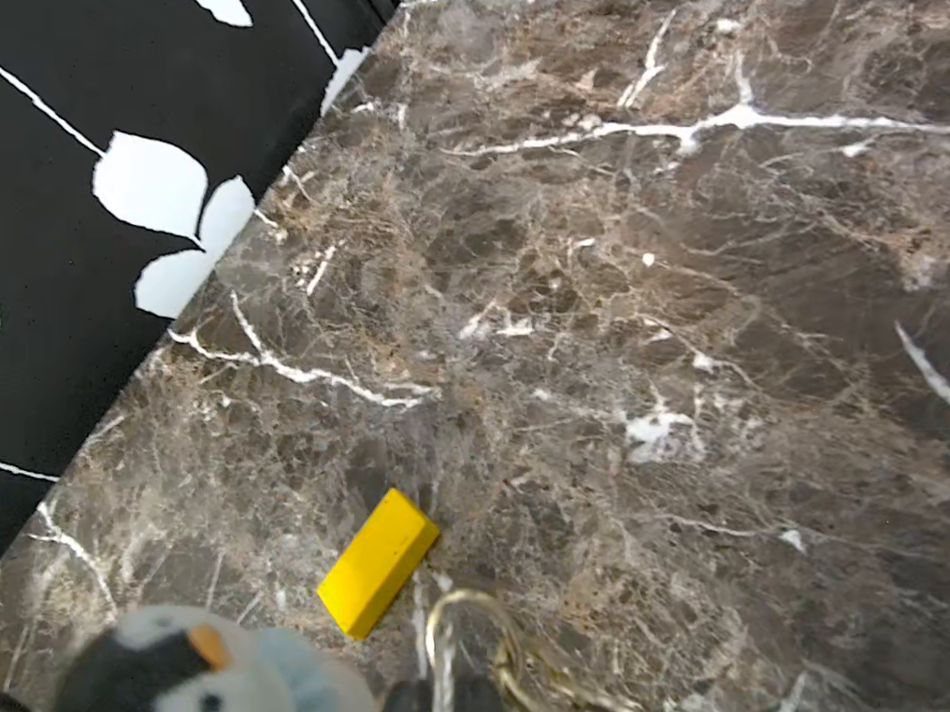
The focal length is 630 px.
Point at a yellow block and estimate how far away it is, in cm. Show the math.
Pixel: (396, 536)
Edge pixels: (337, 620), (416, 508)
Apparent size = √((416 − 337)² + (620 − 508)²) = 137 px
Actual size ≈ 6.0 cm
Depth = focal length × actual size / apparent size = 630 × 6.0 / 137 = 27.6 cm
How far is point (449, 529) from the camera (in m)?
0.294
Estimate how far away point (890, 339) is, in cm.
23.3
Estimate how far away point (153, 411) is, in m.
0.472
